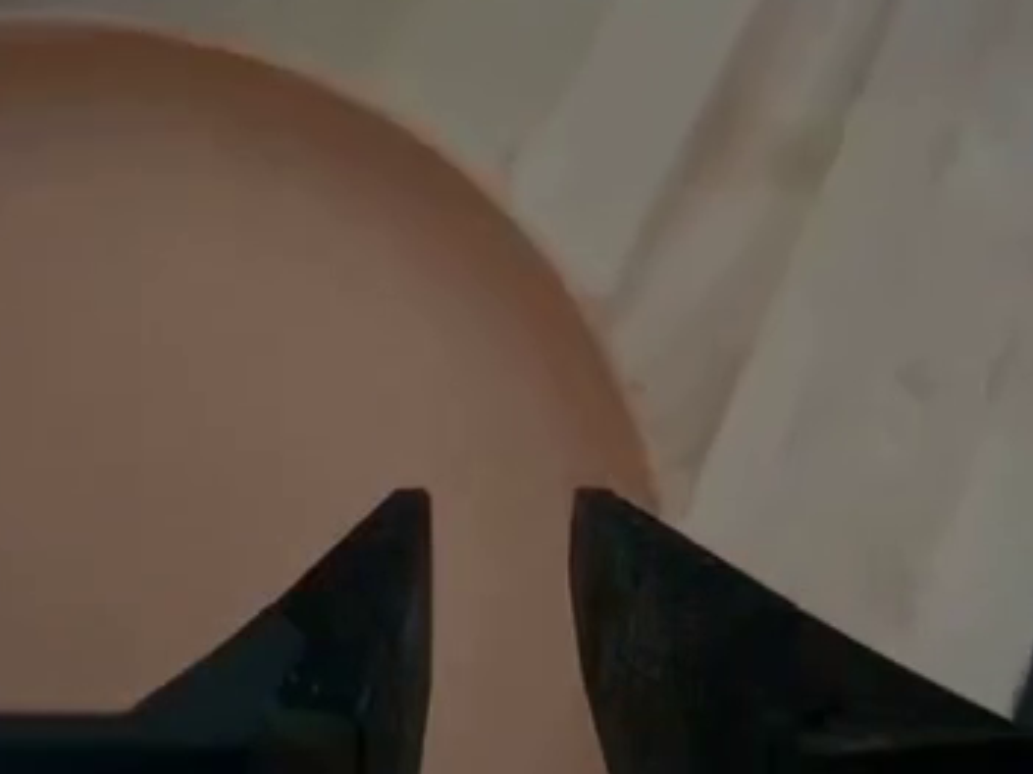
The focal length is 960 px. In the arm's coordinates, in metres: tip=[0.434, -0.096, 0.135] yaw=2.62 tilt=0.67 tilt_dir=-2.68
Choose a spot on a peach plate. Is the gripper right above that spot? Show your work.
Peach plate: pixel (13, 369)
Where the gripper would land: (283, 556)
Error right in the picture ~ -0.057 m
Error up in the picture ~ 0.037 m
Picture right, in the arm's axes = (cos(yaw), sin(yaw)) = (cos(2.62), sin(2.62)) = (-0.867, 0.498)
Picture up, in the arm's axes = (-sin(yaw), cos(yaw)) = (-0.498, -0.867)
Move = error right * picture right + error up * picture up = -0.057 * (-0.867, 0.498) + 0.037 * (-0.498, -0.867) = (0.031, -0.060) m
Goal = tip + move = (0.434, -0.096) + (0.031, -0.060) = (0.465, -0.156) m
Distance to move = sqrt(0.031**2 + (-0.060)**2) = 0.068 m
Lined up (within 0.02 m)? 0.068 >= 0.02, so no
